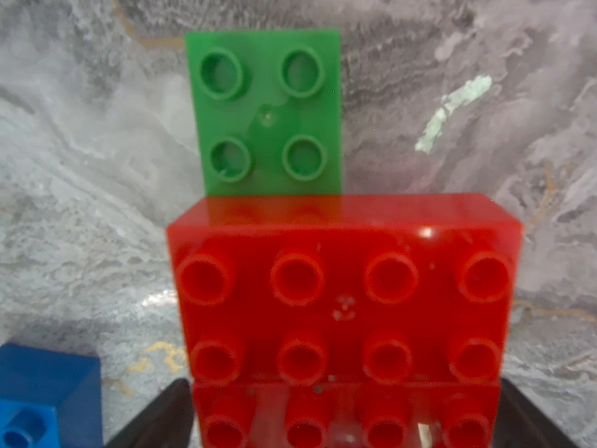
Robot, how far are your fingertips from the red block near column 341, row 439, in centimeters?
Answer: That's about 2.3cm.
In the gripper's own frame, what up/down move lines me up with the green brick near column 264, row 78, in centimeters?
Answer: You'd move 7.9cm up.
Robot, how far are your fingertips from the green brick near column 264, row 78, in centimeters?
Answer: That's about 8.1cm.
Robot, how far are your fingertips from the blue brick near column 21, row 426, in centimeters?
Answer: That's about 9.0cm.
